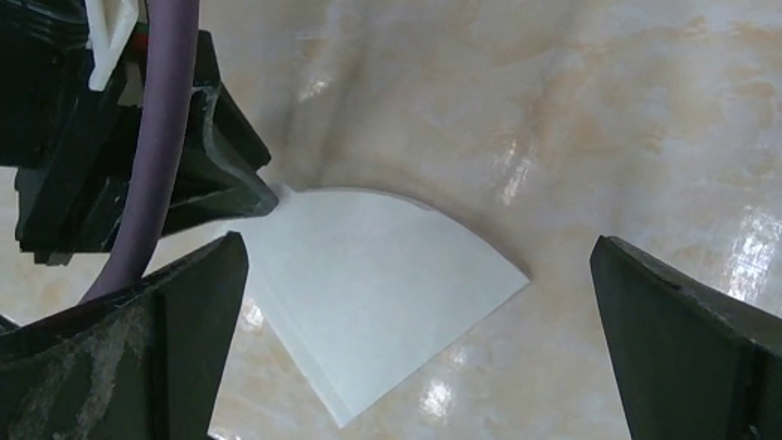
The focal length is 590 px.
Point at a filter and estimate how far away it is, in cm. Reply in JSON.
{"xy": [382, 298], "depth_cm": 27.8}
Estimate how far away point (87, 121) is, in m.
0.159
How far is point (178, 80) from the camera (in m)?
0.095
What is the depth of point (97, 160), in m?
0.181
